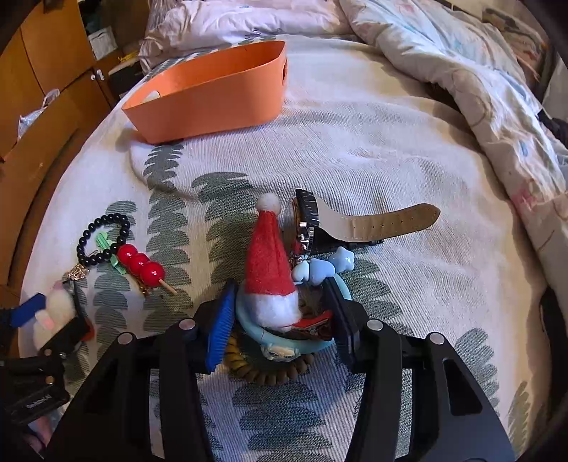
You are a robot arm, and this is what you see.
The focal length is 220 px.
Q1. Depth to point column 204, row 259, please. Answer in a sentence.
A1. Looking through the camera, point column 204, row 259 is about 150 millimetres away.

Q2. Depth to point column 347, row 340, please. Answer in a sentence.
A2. Looking through the camera, point column 347, row 340 is about 70 millimetres away.

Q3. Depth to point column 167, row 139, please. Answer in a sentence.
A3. Looking through the camera, point column 167, row 139 is about 219 millimetres away.

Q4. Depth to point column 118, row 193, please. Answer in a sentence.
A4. Looking through the camera, point column 118, row 193 is about 194 millimetres away.

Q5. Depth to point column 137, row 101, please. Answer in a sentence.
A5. Looking through the camera, point column 137, row 101 is about 206 millimetres away.

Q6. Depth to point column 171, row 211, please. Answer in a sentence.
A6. Looking through the camera, point column 171, row 211 is about 174 millimetres away.

